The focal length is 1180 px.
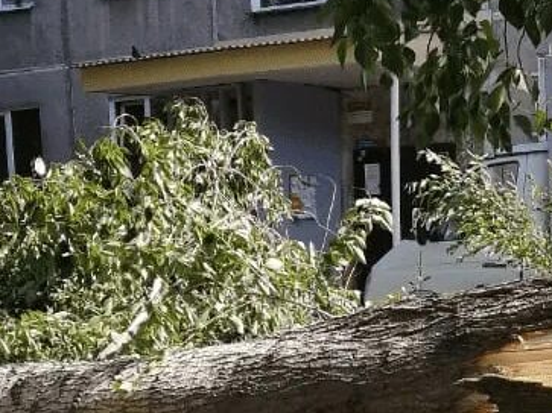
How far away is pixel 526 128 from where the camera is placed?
3.44 meters

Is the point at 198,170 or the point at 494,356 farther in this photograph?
the point at 198,170

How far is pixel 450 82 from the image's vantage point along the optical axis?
3594mm

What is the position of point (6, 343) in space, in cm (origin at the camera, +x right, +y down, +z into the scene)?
(-121, 63, 563)

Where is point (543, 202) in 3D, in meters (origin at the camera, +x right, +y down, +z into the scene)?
(1.90, -0.03, 8.30)

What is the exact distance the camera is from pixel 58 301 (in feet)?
20.7

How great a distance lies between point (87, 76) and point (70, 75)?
3056mm

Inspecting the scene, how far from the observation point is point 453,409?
3921 mm

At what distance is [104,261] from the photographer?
601 cm

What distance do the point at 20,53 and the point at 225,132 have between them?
13196 millimetres

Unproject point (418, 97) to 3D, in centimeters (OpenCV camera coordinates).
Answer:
(44, -34, 365)

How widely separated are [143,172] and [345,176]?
10.9 m

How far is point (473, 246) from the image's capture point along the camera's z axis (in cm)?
793

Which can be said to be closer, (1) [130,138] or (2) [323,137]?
(1) [130,138]

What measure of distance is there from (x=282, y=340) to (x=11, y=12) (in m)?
16.0

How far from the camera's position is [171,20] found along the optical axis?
59.2 feet

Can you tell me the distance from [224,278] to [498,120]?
2.76m

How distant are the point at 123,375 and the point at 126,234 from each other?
64.0 inches

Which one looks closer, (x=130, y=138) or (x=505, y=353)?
(x=505, y=353)

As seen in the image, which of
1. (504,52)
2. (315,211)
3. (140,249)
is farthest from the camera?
(315,211)

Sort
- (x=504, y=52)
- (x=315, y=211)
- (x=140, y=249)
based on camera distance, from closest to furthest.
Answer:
(x=504, y=52), (x=140, y=249), (x=315, y=211)

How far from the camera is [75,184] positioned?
653cm

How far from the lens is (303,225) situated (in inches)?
622
